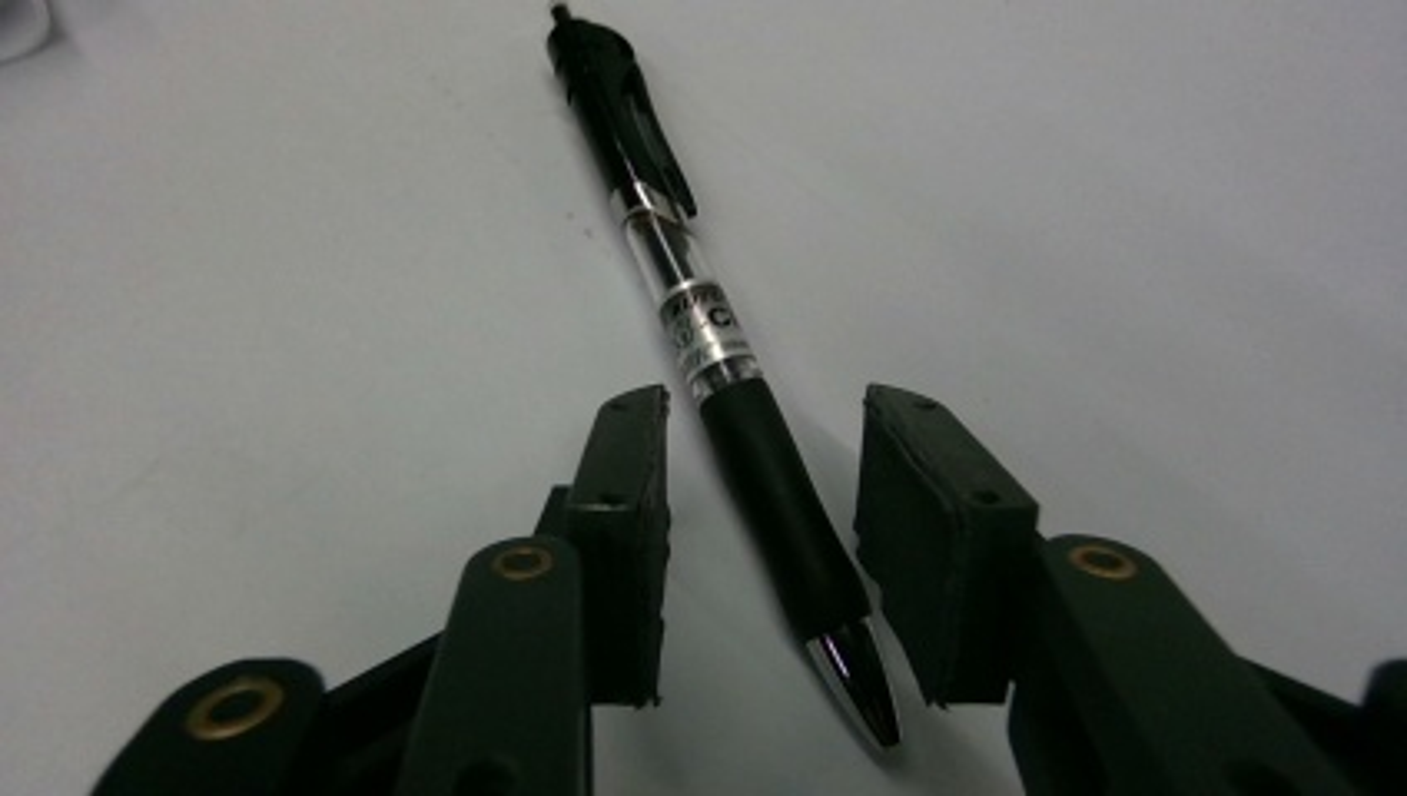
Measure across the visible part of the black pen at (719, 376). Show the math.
Real span ≈ 1.2 cm
Edge pixels: (687, 390), (754, 362)
Apparent span = √((754 - 687)² + (390 - 362)²) = 73 px
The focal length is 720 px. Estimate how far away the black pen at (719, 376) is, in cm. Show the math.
Depth = focal length × real span / apparent span = 720 × 1.2 / 73 = 11.8 cm
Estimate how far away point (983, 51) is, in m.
0.16
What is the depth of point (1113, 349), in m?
0.13
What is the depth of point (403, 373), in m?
0.12
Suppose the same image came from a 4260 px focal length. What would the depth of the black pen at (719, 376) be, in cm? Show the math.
Depth = focal length × real span / apparent span = 4260 × 1.2 / 73 = 70.0 cm
